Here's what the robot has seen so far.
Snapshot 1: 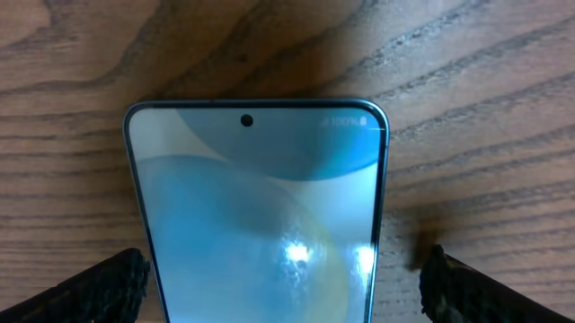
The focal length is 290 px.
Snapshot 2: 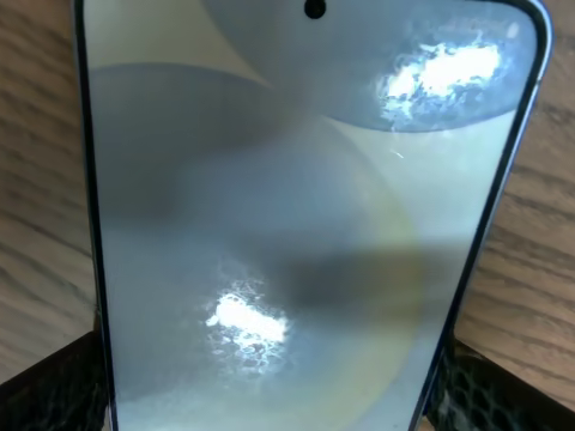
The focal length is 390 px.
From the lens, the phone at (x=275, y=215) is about 7.7cm away.
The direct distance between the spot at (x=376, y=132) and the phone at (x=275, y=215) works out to 2.5cm.
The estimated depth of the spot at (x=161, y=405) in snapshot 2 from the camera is 9.3cm.
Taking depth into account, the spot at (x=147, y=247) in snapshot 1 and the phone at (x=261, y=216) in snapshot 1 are 5.0cm apart.
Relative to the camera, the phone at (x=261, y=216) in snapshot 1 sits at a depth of 9.3cm.
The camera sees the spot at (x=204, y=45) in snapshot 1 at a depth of 8.2cm.
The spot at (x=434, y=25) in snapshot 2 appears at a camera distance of 6.5cm.
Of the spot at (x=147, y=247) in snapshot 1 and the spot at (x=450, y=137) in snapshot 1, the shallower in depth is the spot at (x=450, y=137) in snapshot 1.
